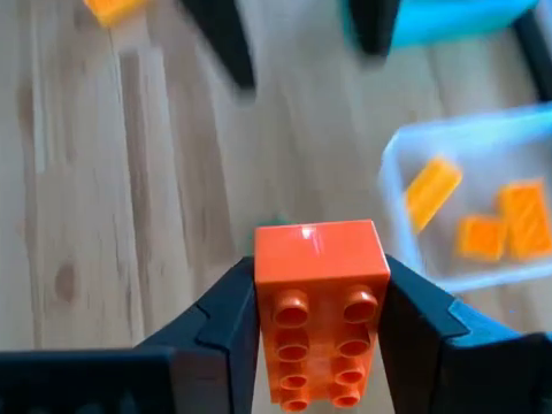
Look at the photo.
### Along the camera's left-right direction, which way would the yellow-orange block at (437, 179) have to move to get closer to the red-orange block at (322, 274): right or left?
Left

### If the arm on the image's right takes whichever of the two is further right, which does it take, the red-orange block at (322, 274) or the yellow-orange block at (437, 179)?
The yellow-orange block

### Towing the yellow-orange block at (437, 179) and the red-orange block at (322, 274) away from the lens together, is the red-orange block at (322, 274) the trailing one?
Yes

